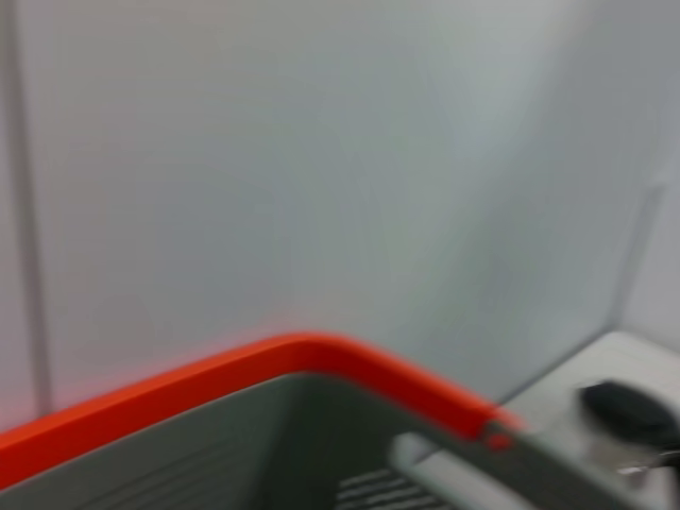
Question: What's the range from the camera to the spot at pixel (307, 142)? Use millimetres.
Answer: 343 mm.

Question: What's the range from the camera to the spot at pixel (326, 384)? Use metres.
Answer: 0.389 m.

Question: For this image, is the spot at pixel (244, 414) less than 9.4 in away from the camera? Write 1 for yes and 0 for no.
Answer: 0

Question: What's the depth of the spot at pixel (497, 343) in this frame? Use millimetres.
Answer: 624 mm.

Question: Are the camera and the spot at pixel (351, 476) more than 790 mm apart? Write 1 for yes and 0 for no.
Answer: 0

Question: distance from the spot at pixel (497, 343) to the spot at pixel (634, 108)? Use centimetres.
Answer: 28.0 cm.

